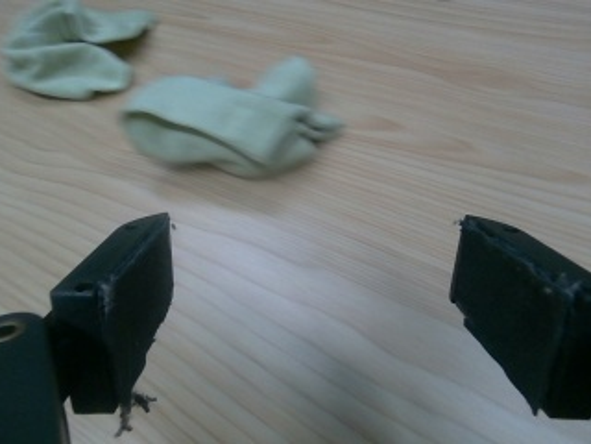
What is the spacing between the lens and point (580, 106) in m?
0.216

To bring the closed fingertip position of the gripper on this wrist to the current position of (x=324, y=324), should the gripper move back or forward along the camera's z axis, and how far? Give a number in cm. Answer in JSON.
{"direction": "forward", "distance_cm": 3.6}

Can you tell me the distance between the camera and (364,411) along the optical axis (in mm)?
131

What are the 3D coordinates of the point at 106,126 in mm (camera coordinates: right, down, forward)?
(-107, -54, 221)

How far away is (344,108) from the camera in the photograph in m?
0.223

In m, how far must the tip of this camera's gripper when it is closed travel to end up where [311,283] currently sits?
0.050

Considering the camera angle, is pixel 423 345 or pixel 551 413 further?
pixel 423 345

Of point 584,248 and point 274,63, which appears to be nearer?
point 584,248

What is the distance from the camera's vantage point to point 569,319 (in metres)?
0.067

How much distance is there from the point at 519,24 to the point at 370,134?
0.145 m

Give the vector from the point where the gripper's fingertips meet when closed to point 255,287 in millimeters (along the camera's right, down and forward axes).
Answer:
(-18, 20, 46)

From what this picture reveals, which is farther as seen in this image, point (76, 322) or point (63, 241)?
point (63, 241)

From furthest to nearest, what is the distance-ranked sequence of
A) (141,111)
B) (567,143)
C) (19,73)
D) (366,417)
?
(19,73), (567,143), (141,111), (366,417)

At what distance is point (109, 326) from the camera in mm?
65

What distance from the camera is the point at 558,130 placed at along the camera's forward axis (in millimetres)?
206

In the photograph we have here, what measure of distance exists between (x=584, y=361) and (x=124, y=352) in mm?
79

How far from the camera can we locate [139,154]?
8.13 inches

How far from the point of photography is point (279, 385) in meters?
0.136

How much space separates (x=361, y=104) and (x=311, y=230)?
0.090m

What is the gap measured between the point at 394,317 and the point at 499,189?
0.082m

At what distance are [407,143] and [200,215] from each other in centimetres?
10.8

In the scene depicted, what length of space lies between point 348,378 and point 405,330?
1.09 inches

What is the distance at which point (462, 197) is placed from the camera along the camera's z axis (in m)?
0.183

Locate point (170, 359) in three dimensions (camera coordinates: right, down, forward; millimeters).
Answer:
(-45, 50, 142)

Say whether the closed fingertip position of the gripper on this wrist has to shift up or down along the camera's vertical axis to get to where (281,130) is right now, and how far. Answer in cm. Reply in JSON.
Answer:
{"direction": "up", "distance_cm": 4.7}

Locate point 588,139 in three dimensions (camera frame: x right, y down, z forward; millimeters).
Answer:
(141, -40, 201)

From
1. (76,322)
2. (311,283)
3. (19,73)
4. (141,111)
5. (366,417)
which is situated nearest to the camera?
(76,322)
